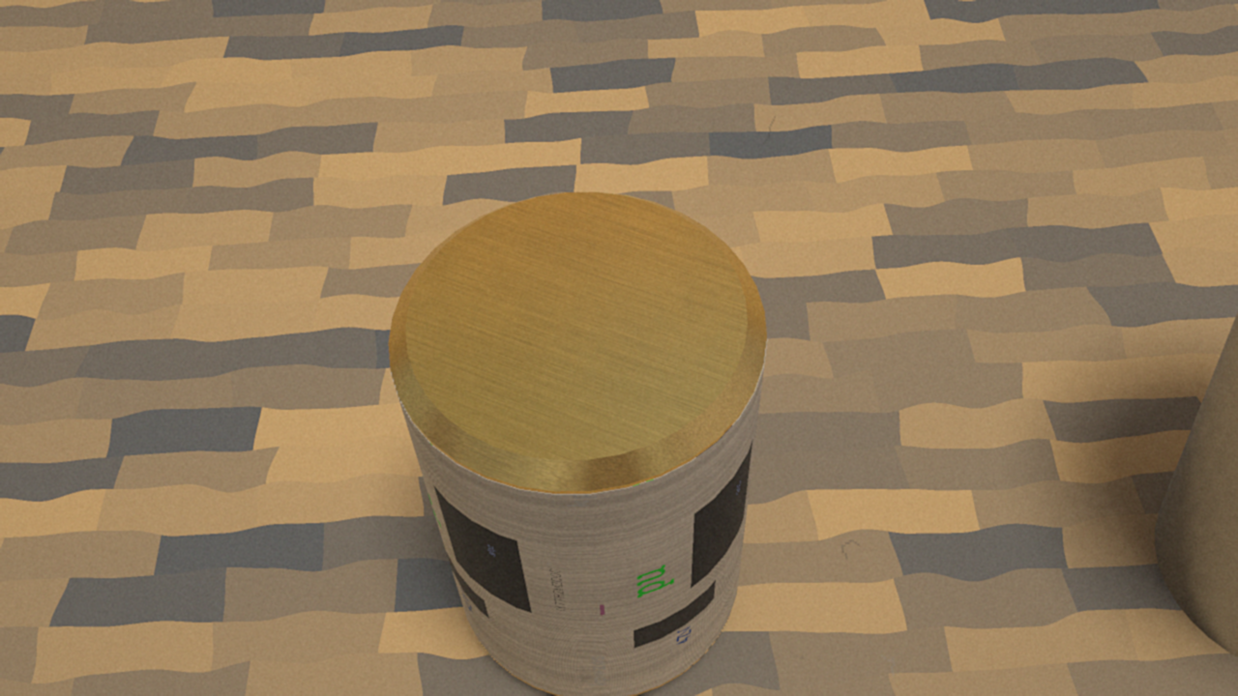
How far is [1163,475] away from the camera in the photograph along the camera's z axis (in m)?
0.33

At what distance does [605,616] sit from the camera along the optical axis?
25.2 centimetres

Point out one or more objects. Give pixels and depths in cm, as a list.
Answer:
- can [585,432]: 21.2 cm

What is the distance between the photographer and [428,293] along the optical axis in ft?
0.76

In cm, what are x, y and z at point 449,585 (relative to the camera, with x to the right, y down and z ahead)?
(-4.5, 6.3, 31.5)

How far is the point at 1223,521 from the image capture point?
26.9cm

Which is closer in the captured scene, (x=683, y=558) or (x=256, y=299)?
(x=683, y=558)

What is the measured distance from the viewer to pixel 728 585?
28.2 centimetres

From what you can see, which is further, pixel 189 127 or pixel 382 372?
pixel 189 127

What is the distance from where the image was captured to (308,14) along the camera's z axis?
46.4cm

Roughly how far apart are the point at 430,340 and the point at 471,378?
0.041 ft

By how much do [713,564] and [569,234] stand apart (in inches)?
3.10

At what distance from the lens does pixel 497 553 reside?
237 millimetres

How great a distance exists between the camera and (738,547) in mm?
275

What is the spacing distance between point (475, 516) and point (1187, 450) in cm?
17.8

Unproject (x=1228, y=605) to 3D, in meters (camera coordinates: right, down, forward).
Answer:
(0.147, 0.062, 0.284)

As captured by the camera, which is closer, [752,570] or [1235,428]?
[1235,428]

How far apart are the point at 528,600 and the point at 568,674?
38 mm
